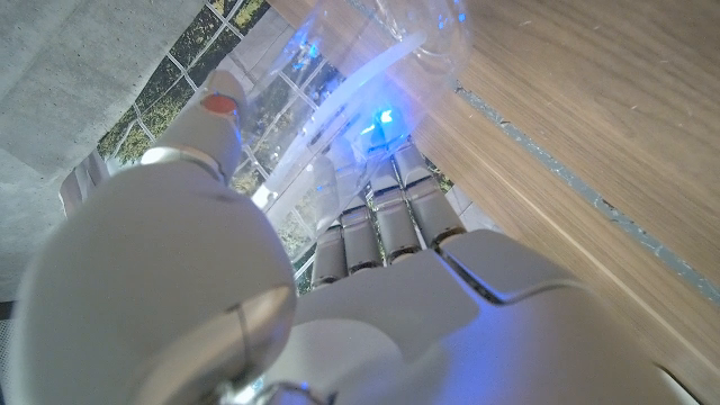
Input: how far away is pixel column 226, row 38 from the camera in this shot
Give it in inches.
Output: 30.0 inches.
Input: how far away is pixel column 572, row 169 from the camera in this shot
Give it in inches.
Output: 9.2 inches.
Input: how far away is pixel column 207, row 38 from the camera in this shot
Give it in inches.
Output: 30.9 inches.
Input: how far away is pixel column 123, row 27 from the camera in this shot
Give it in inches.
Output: 28.5 inches.
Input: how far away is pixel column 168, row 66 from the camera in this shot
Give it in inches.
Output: 31.9 inches.
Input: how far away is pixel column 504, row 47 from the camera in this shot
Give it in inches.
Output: 7.9 inches.
